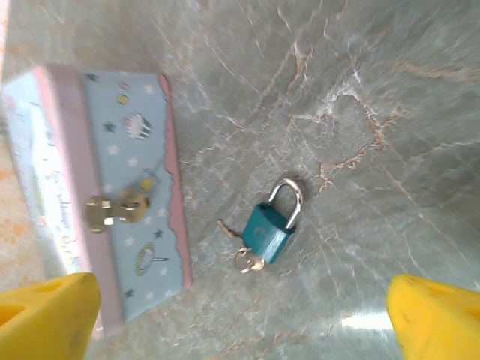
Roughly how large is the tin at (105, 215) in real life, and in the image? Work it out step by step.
True size ≈ 15.8 cm
Opposite edges: (82, 70), (123, 321)
Size in the image = sqrt((123 - 82)^2 + (321 - 70)^2) = 254 px
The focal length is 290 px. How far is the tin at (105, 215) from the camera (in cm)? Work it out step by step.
Distance from the camera = focal length * true size / size in the image = 290 * 15.8 / 254 = 18.0 cm
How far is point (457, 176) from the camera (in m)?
0.10
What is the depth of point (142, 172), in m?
0.20
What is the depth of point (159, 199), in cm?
20.7
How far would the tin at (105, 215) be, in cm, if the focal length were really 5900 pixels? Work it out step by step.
Distance from the camera = focal length * true size / size in the image = 5900 * 15.8 / 254 = 367.0 cm
